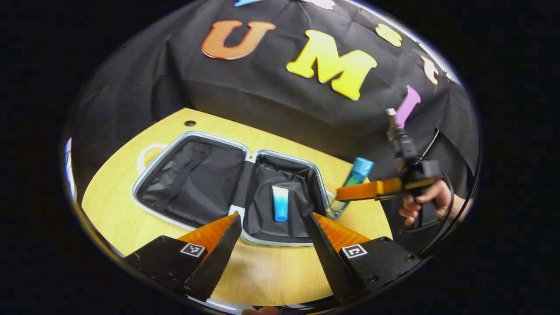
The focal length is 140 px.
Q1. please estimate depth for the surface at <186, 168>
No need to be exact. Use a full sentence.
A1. The camera is separated from the surface at <186, 168> by 29 centimeters.

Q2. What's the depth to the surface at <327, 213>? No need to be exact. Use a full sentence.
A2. The distance between the lens and the surface at <327, 213> is 31 centimeters.

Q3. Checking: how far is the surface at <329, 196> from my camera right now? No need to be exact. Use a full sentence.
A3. The image puts the surface at <329, 196> at a depth of 45 centimeters.

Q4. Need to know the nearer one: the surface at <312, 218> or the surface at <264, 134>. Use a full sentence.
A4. The nearer to the camera, of the surface at <312, 218> and the surface at <264, 134>, is the surface at <312, 218>.

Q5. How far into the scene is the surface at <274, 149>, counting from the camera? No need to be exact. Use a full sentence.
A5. From where the picture was taken, the surface at <274, 149> is about 56 centimeters away.

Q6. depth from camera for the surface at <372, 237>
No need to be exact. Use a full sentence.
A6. Along the camera's viewing axis, the surface at <372, 237> is 36 centimeters out.

